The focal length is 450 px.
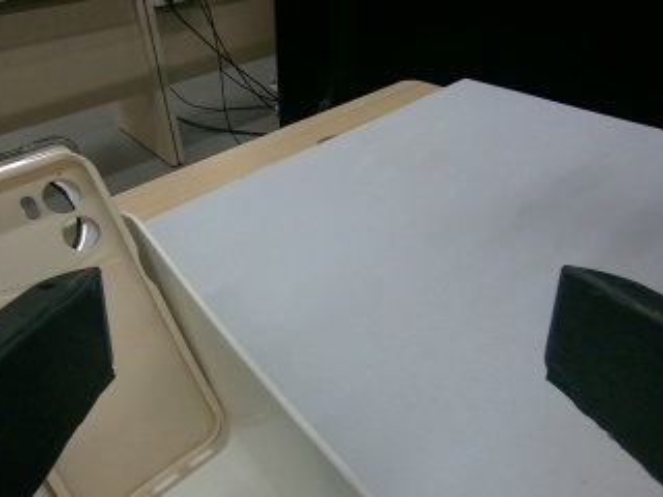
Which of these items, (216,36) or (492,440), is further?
(216,36)

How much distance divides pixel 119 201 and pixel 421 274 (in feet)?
1.045

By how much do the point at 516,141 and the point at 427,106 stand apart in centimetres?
12.7

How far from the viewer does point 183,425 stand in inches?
8.87

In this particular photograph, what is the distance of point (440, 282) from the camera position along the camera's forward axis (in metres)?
0.337

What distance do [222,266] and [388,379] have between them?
15.4cm

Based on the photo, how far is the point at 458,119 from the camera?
55.5cm

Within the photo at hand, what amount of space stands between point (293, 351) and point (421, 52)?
1.247 meters

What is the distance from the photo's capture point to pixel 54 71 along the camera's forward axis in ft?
4.328

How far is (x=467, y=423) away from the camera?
9.81 inches

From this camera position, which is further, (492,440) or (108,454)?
(492,440)

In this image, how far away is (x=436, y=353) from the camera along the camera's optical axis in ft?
0.938

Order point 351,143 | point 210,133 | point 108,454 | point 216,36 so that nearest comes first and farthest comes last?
point 108,454
point 351,143
point 216,36
point 210,133

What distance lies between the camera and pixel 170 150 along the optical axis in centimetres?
174.1

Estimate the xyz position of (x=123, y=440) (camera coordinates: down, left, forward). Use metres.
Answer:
(0.094, 0.101, 0.209)

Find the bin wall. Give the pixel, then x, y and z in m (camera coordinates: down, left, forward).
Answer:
[216, 342], at (0.040, 0.049, 0.188)

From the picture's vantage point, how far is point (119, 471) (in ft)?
0.678

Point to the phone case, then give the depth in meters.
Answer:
[137, 355], 0.218 meters

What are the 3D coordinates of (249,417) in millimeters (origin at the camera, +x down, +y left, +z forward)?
(75, 37, 197)
